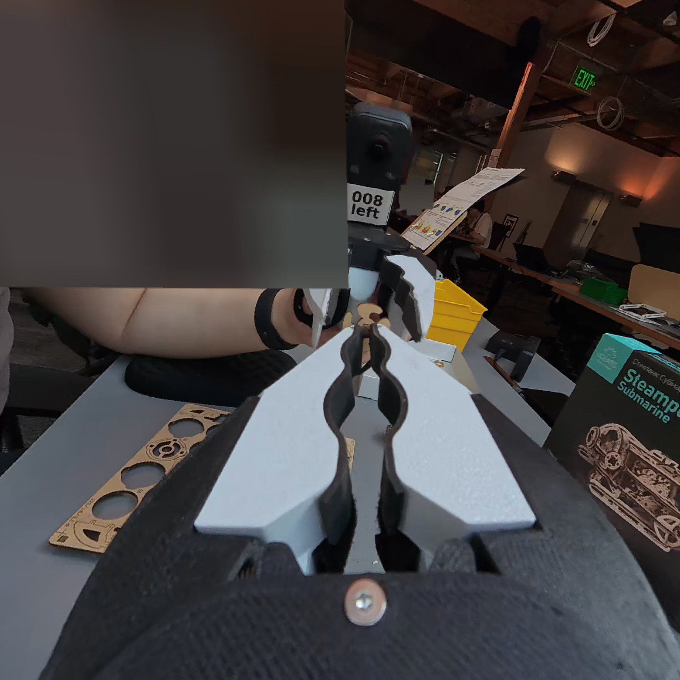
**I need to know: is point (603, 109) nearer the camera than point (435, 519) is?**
No.

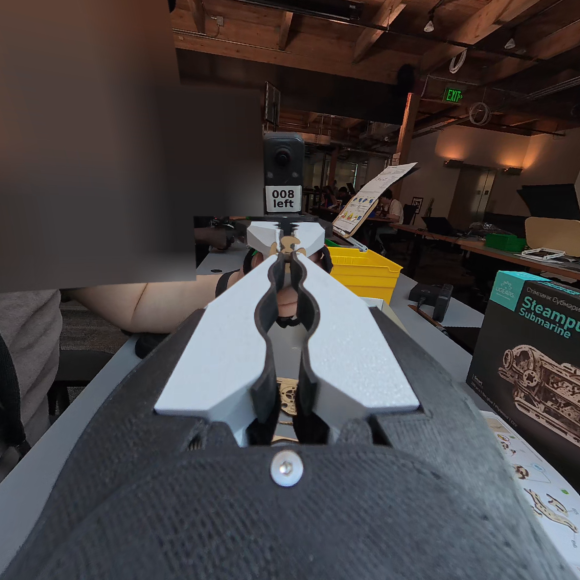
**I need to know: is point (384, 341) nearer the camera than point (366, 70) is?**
Yes.

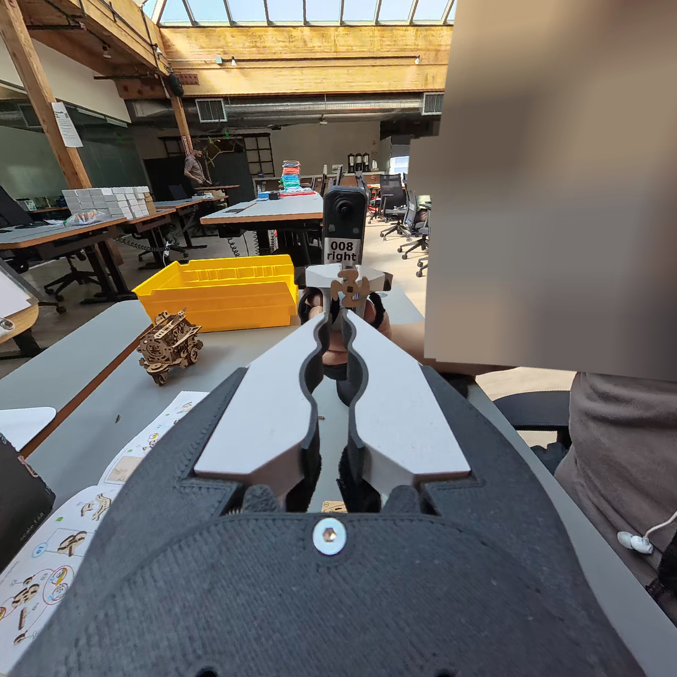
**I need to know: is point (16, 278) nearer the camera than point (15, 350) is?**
Yes.

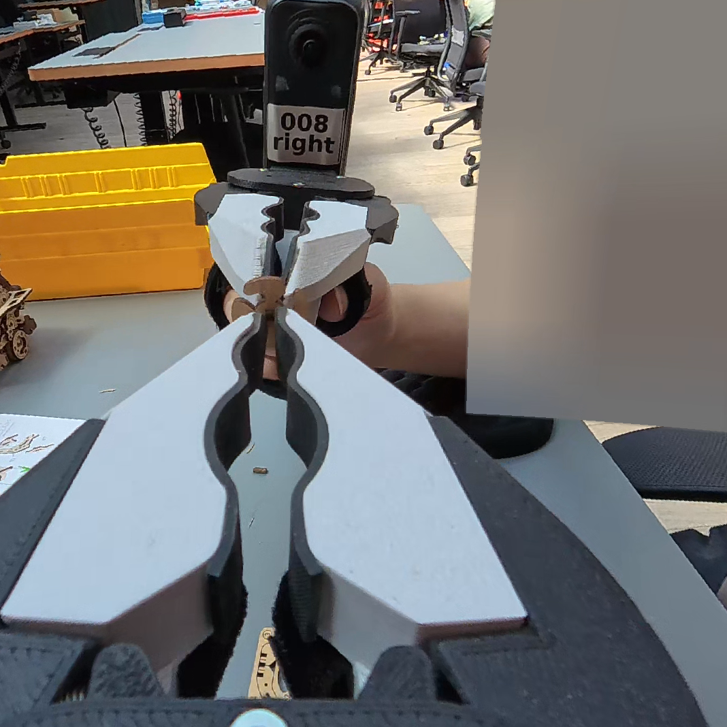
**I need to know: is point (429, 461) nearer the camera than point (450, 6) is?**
Yes.

